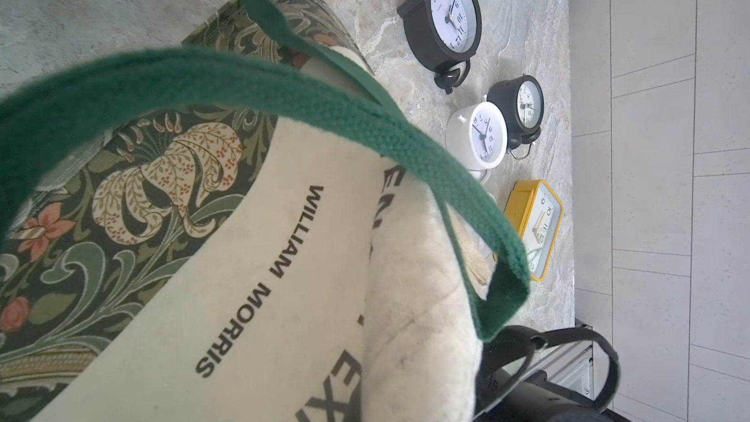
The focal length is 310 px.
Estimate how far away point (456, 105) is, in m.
0.46
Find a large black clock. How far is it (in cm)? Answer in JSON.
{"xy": [453, 17], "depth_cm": 41.2}
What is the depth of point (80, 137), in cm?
5.9
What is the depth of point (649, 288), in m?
0.61
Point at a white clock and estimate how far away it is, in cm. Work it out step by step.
Pixel: (483, 136)
Edges: (457, 111), (500, 161)
Span in pixels = √((500 - 457)² + (161 - 111)²) = 66 px
True span ≈ 9.5 cm
Distance from the camera = focal length · true span / span in pixels = 310 · 9.5 / 66 = 44.6 cm
